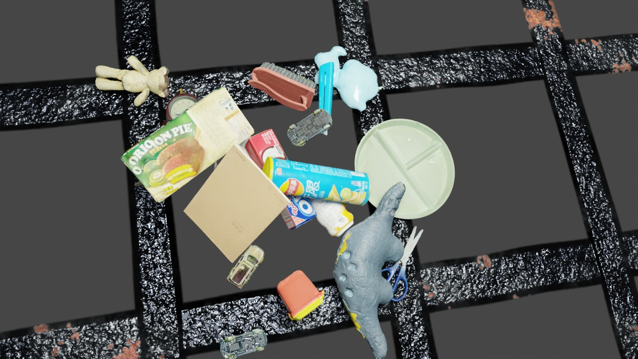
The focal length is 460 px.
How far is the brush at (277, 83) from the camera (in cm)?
100.7
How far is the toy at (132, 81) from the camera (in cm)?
97.2
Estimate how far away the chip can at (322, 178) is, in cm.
90.6
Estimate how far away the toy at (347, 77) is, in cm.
104.0
